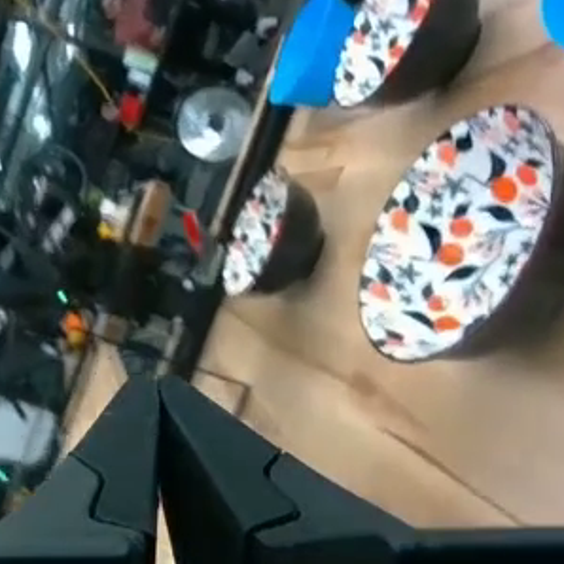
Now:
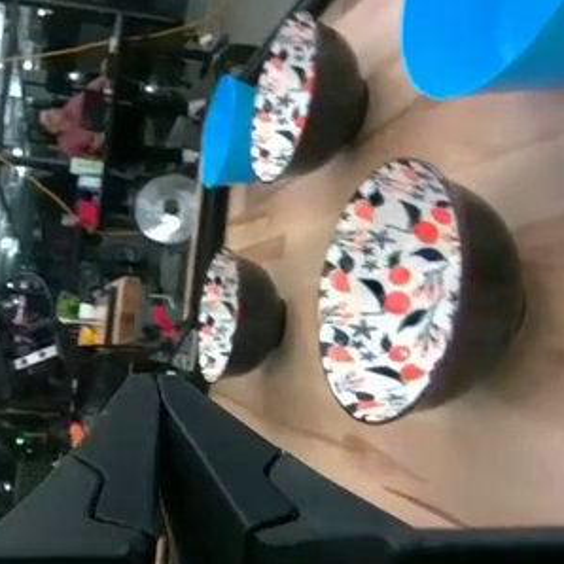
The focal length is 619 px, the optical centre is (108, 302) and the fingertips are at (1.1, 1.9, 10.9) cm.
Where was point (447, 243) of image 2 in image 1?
[523, 205]
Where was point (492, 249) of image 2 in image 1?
out of view
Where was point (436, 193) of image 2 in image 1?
[530, 150]
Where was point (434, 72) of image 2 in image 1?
out of view
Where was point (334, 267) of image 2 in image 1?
[397, 205]
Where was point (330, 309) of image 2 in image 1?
[381, 245]
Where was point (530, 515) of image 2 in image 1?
[527, 480]
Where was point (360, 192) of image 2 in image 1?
[450, 133]
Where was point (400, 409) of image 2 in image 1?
[426, 354]
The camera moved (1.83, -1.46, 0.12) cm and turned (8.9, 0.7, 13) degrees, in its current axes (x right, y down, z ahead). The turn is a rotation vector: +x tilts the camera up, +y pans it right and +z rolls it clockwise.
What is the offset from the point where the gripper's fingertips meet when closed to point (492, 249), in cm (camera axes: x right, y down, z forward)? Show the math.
Match in image 1: out of view, so can't triangulate
Depth ≈ 23.5 cm
Right of the camera = (x − centre x) × depth / focal length = (492 − 108) × 23.5 / 619 = 14.6 cm
Down from the camera = (y − centre y) × depth / focal length = (249 − 302) × 23.5 / 619 = -2.0 cm
From the fingertips = (right, down, depth) − fingertips = (14.6, -2.0, 23.5) − (1.1, 1.9, 10.9) = (13.5, -3.9, 12.6) cm
Is that point where the fingertips would close? no
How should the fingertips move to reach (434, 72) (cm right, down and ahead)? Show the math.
Match in image 1: out of view, so can't triangulate
Depth ≈ 28.7 cm
Right of the camera ≈ 15.3 cm
Down from the camera ≈ -10.8 cm
From the fingertips = (right, down, depth) − fingertips = (15.3, -10.8, 28.7) − (1.1, 1.9, 10.9) = (14.2, -12.7, 17.8) cm
Is that point where the fingertips would close? no
